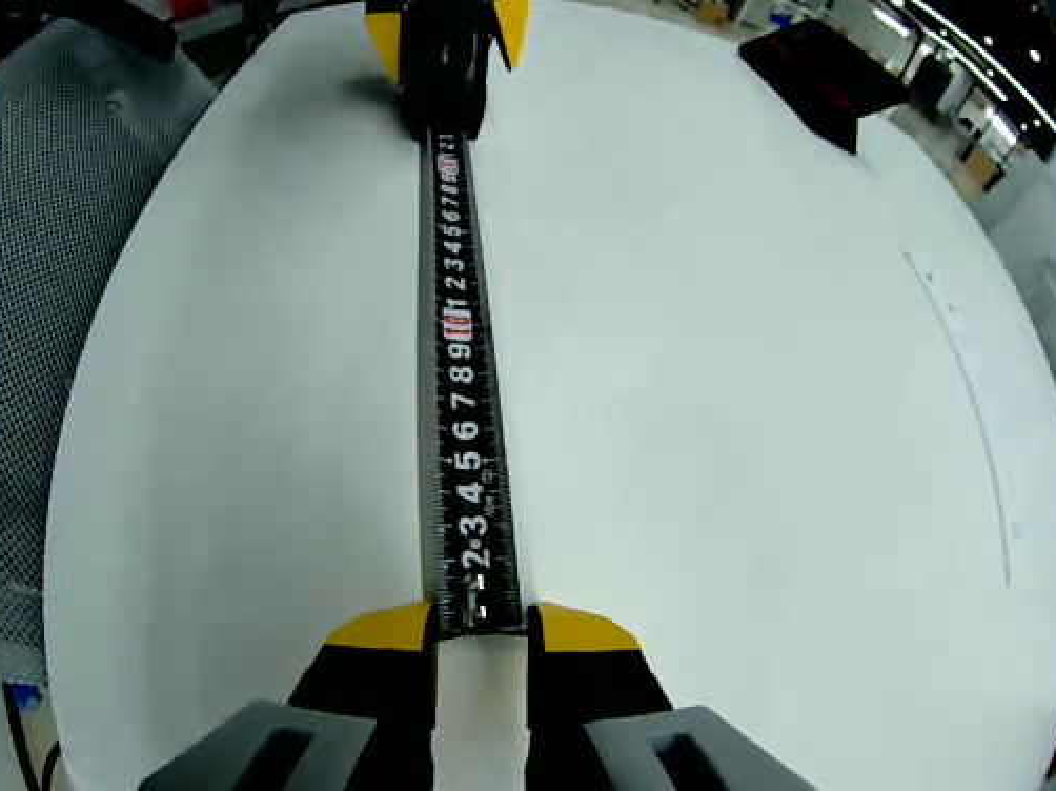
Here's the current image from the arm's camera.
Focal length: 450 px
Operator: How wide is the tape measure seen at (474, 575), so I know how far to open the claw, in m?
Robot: Best guess: 0.025m.
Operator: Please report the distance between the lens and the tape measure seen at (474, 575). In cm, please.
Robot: It's 11.9cm away.
